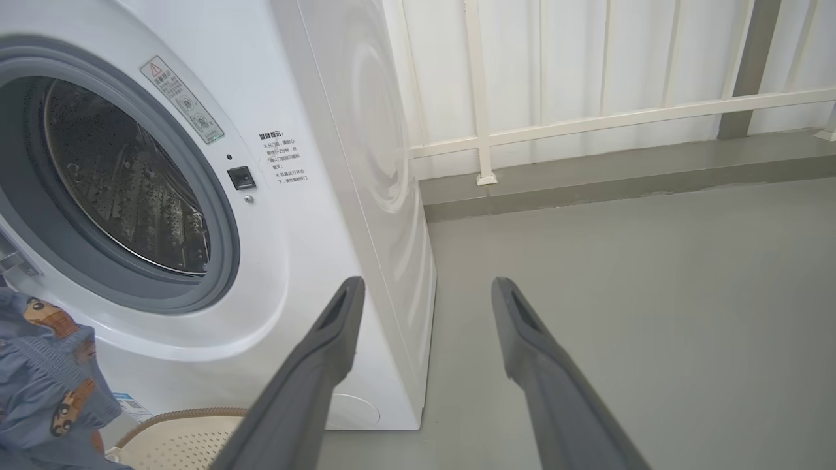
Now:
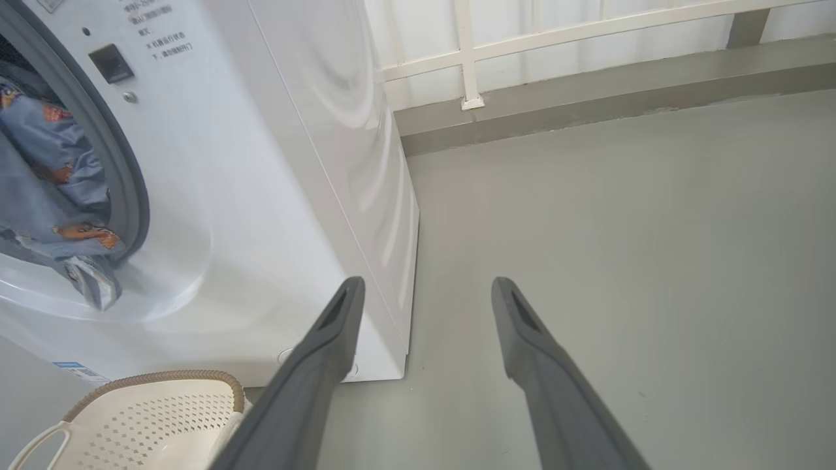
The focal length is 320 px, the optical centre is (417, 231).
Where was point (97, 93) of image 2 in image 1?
[224, 191]
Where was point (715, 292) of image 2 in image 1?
[702, 366]
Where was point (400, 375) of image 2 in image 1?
[417, 426]
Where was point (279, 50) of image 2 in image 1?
[355, 172]
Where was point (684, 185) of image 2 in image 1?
[677, 264]
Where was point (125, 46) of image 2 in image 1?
[257, 169]
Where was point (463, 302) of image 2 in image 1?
[475, 362]
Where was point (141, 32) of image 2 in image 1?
[274, 167]
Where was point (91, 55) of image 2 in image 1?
[229, 171]
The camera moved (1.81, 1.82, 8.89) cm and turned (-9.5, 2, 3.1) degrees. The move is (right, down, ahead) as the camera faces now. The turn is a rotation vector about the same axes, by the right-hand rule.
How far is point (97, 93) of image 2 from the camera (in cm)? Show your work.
Match in image 1: (224, 191)
Lens distortion: too large to triangulate
Estimated depth ≈ 22.0 cm
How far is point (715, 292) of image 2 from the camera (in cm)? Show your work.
Match in image 1: (702, 366)
Lens distortion: too large to triangulate
Estimated depth ≈ 43.4 cm
